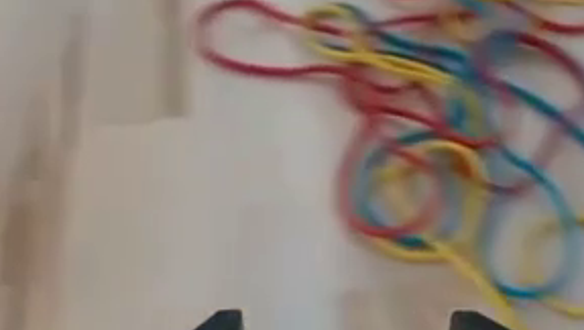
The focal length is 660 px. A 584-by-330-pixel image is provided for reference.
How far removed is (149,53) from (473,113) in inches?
5.03

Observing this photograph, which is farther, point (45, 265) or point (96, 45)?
point (96, 45)

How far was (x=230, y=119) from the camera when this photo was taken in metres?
0.246

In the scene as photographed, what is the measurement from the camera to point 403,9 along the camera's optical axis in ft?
0.913

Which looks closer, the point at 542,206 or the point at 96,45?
the point at 542,206

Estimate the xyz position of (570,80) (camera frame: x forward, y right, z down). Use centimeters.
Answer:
(25.2, 10.5, -3.1)

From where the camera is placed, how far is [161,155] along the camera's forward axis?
0.777 ft

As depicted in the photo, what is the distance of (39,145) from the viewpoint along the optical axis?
0.242 metres

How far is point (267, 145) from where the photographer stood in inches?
9.37

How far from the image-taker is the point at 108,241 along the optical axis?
0.710 ft

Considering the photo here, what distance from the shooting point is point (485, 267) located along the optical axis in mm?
206

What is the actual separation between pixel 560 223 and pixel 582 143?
3.6 centimetres

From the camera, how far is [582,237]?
21.2cm

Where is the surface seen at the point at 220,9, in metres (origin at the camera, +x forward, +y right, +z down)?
(0.282, -0.030, -0.064)

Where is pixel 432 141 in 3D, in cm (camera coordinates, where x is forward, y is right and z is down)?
(23.5, 5.0, -0.8)

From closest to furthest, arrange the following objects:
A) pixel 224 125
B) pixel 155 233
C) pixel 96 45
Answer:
1. pixel 155 233
2. pixel 224 125
3. pixel 96 45

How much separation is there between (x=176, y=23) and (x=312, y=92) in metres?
0.068

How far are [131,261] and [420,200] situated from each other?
9.8cm

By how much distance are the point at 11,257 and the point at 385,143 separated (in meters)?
0.133

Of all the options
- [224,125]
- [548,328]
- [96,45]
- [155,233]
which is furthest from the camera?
[96,45]

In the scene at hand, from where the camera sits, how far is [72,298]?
20.4cm

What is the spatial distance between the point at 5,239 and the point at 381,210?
126 millimetres

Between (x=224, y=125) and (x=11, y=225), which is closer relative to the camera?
(x=11, y=225)
